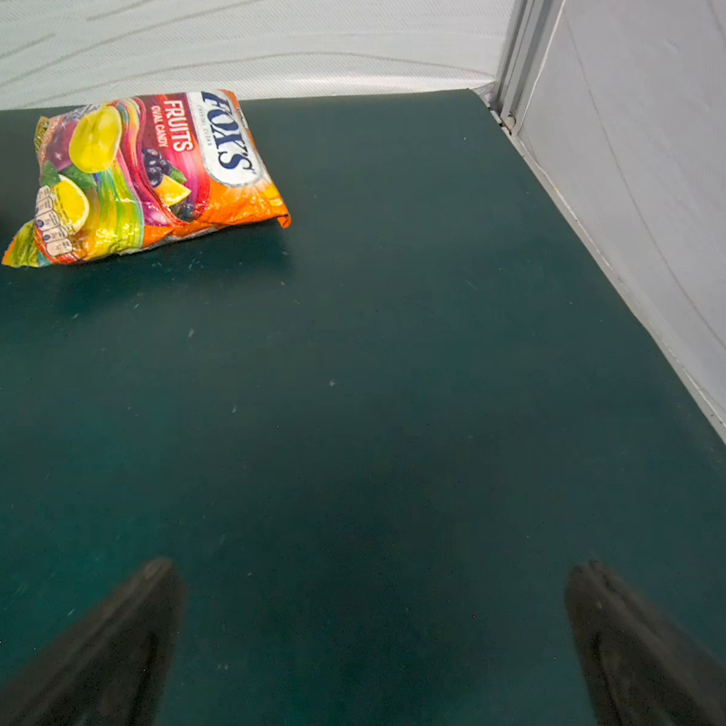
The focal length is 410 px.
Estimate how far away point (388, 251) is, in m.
0.288
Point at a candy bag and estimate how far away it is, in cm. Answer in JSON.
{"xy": [154, 172], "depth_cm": 24.6}
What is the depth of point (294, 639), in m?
0.162
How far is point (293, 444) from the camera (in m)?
0.205
